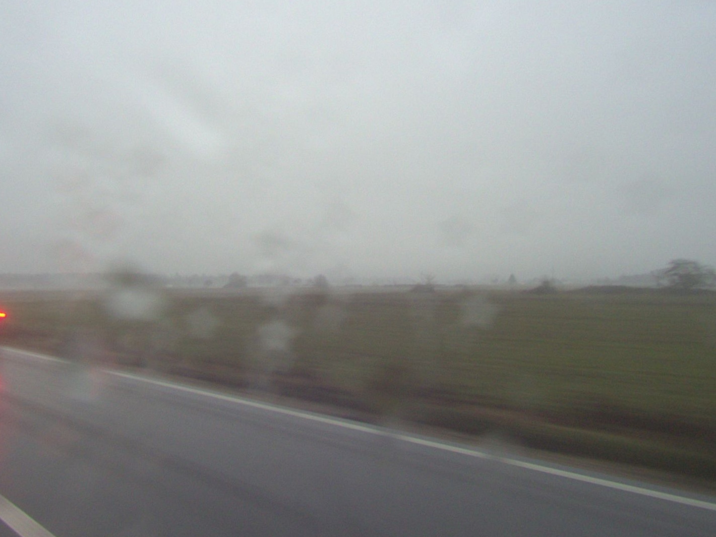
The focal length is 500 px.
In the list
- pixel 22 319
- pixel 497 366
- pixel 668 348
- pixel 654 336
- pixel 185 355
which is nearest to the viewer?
pixel 22 319

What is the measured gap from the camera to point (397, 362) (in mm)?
16925

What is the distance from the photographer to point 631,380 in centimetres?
1396

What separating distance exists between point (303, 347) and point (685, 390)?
12874 millimetres

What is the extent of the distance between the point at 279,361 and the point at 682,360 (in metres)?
13.2

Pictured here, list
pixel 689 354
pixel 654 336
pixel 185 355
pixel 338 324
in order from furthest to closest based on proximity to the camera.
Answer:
1. pixel 338 324
2. pixel 654 336
3. pixel 689 354
4. pixel 185 355

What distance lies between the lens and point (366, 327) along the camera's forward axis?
31.3 metres

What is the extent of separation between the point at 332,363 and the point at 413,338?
8.54m

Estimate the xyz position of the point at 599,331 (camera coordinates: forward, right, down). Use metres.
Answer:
(29.38, 13.26, 3.37)

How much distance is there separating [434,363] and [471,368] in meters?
1.38

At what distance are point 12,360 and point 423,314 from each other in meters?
38.3

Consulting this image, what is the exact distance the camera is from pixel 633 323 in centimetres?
3417

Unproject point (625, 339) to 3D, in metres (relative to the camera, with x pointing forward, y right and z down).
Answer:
(24.56, 12.26, 3.16)

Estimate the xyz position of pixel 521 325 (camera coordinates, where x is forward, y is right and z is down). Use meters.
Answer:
(32.96, 10.20, 3.54)

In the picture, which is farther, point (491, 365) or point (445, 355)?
point (445, 355)

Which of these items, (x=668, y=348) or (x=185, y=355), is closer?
(x=185, y=355)

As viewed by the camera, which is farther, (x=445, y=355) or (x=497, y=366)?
(x=445, y=355)

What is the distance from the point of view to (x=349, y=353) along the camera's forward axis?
62.5 ft

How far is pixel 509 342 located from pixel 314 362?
10.4 m

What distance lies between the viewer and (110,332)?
27.3 meters

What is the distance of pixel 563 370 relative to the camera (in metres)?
15.3

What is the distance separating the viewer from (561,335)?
2661 cm

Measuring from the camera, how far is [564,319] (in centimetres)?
3856
